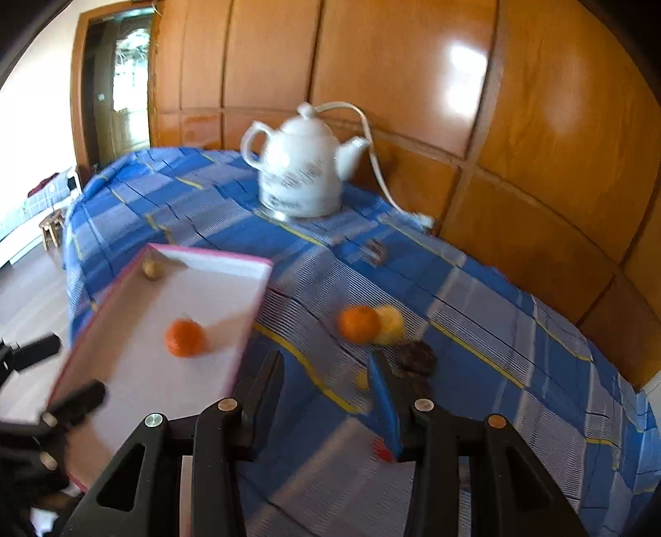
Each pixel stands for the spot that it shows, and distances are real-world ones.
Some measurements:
Straight-line distance, the spot at pixel (343,313) to the spot at pixel (242,341): 10.5 cm.
The z-distance from the camera to the spot at pixel (407,262) is 37.5 cm.
Seen from the camera, the spot at pixel (242,341) lies at a depth of 20.7 cm.
